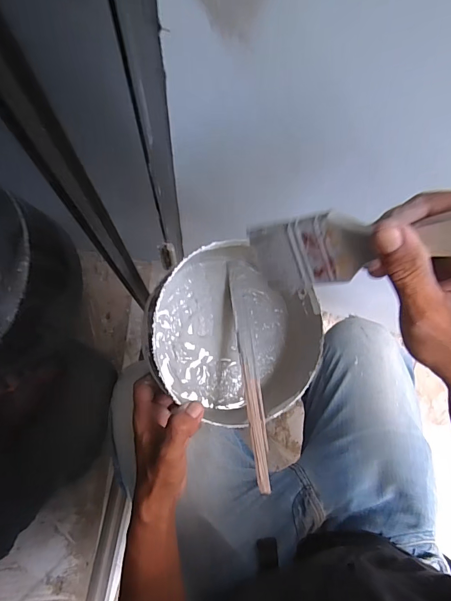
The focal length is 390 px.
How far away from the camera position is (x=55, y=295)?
40.5cm

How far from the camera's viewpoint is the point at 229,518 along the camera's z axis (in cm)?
41.3

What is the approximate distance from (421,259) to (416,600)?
0.851 feet

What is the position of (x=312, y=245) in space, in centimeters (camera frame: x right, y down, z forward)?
(6.1, -3.4, 27.8)

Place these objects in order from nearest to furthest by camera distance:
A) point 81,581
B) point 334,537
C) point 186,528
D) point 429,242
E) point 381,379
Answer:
point 429,242
point 186,528
point 334,537
point 381,379
point 81,581

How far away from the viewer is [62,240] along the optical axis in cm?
40.8

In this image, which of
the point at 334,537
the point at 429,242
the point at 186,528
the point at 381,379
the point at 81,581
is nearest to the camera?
the point at 429,242

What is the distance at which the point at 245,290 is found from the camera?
1.394ft

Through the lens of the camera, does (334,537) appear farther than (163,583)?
Yes

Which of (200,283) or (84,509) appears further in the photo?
(84,509)

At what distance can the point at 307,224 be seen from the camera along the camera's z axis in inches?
10.81

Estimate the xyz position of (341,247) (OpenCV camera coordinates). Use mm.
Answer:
(77, -31, 263)

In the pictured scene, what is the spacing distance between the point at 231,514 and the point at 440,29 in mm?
1244

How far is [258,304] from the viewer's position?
44.9 centimetres

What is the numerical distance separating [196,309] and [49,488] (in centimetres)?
27.3

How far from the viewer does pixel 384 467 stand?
0.465 m

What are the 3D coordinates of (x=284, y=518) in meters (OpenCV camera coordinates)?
(0.072, 0.266, 0.424)

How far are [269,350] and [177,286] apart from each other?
12.6cm

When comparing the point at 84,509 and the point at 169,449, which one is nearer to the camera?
the point at 169,449

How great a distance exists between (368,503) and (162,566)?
28.2 centimetres

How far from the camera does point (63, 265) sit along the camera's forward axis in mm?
409

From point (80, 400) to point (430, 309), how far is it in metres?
0.372

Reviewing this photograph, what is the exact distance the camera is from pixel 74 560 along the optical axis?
0.681 meters
